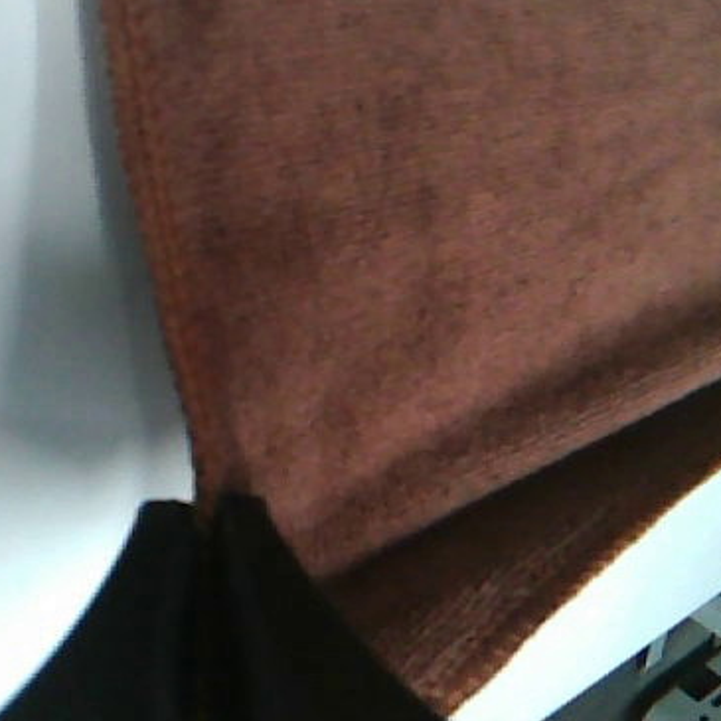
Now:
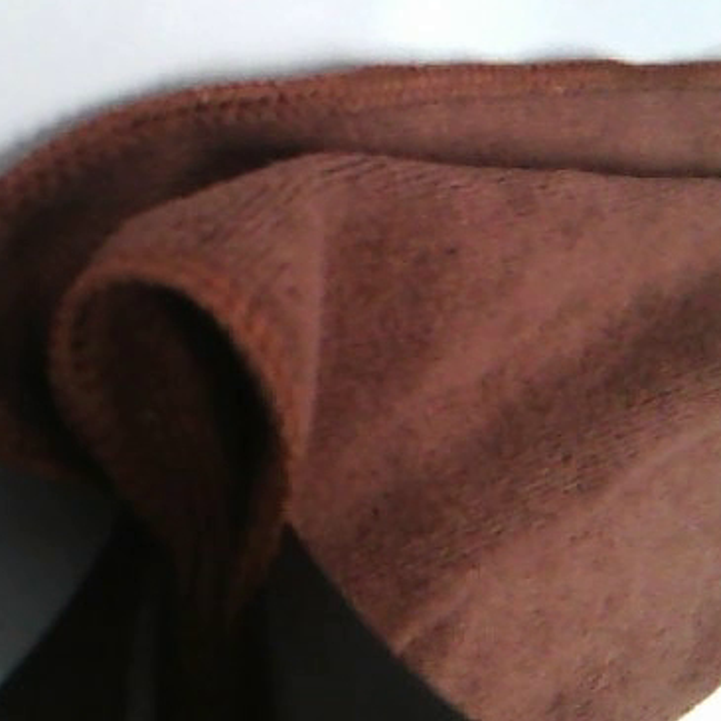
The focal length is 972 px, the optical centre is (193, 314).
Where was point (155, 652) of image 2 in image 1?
on the gripper
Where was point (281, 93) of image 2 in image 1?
out of view
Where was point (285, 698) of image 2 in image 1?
on the gripper
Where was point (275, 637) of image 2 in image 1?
on the gripper
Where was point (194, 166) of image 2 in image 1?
out of view
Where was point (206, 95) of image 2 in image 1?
out of view
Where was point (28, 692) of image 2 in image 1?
on the gripper
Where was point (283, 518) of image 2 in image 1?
on the gripper
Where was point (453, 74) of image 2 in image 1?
out of view
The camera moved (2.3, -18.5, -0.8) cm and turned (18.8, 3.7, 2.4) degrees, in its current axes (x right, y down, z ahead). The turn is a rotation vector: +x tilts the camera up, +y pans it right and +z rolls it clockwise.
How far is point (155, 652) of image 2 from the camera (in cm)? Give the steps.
Same point in image 1: it moves with the camera, so can't triangulate
Estimated depth ≈ 8.9 cm
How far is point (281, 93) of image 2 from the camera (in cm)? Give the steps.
Same point in image 1: out of view, so can't triangulate
Estimated depth ≈ 12.5 cm
